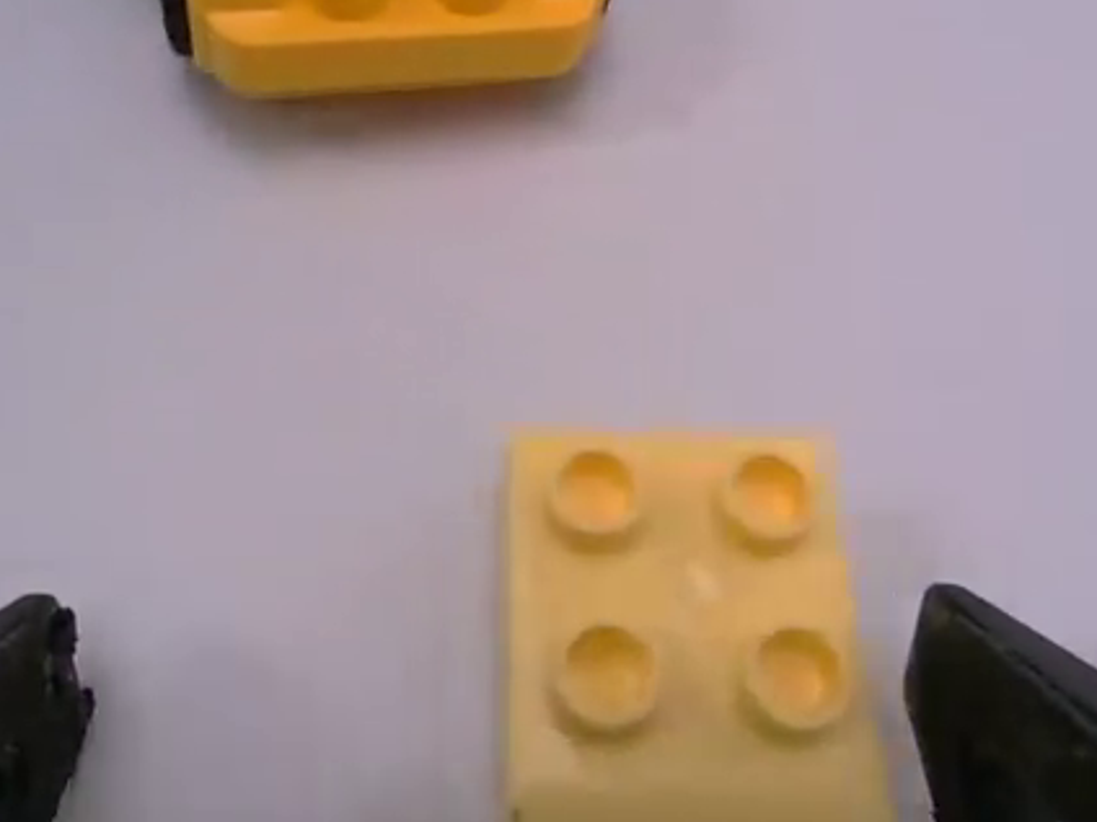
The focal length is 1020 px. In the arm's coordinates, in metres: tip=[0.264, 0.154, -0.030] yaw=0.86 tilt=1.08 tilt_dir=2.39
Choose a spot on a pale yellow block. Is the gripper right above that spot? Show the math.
Pale yellow block: at (705, 657)
Where the gripper would land: (494, 649)
Error right in the picture ≈ 0.019 m
Error up in the picture ≈ -0.002 m
Picture right, in the arm's axes = (cos(yaw), sin(yaw)) = (cos(0.86), sin(0.86)) = (0.652, 0.758)
Picture up, in the arm's axes = (-sin(yaw), cos(yaw)) = (-0.758, 0.652)
Move = error right * picture right + error up * picture up = 0.019 * (0.652, 0.758) + (-0.002) * (-0.758, 0.652) = (0.014, 0.013) m
Goal = tip + move = (0.264, 0.154) + (0.014, 0.013) = (0.278, 0.167) m
Distance to move = sqrt(0.014^2 + 0.013^2) = 0.019 m
Lined up (within 0.02 m)? 0.019 < 0.02, so yes
